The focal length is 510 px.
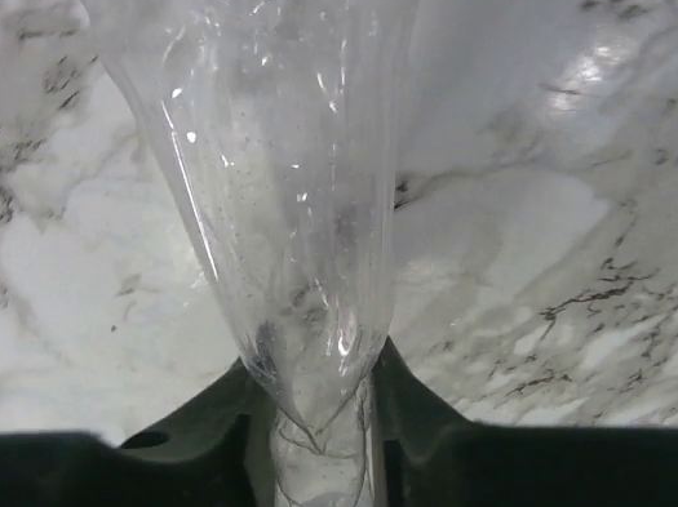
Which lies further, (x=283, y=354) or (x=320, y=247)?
(x=320, y=247)

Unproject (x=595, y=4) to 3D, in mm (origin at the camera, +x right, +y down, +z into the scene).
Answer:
(64, -62, 126)

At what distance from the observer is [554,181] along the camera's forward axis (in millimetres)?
148

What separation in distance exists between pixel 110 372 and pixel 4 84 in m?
0.114

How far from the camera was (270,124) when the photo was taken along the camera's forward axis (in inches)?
5.89

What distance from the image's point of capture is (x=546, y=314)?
0.168 metres

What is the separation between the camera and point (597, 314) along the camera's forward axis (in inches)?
6.49

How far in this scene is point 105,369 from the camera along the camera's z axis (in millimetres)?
210

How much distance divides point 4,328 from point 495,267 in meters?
0.194

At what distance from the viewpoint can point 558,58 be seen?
0.133 metres

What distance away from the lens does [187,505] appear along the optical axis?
51 millimetres

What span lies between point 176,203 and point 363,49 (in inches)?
3.06

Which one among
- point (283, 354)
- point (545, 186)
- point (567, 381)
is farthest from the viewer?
point (567, 381)

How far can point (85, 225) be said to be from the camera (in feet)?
0.586

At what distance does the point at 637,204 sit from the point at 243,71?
12.0 centimetres

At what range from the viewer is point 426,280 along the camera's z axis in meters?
0.169

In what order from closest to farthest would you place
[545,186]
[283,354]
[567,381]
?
[283,354]
[545,186]
[567,381]

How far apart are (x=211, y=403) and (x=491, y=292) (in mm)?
106

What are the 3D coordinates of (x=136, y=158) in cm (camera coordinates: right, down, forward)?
(-6.5, -3.0, 16.4)

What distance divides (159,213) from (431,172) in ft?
0.298

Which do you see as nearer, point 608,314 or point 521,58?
point 521,58

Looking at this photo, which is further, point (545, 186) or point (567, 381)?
point (567, 381)

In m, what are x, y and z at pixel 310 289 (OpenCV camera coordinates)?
(-0.009, 0.012, 0.165)
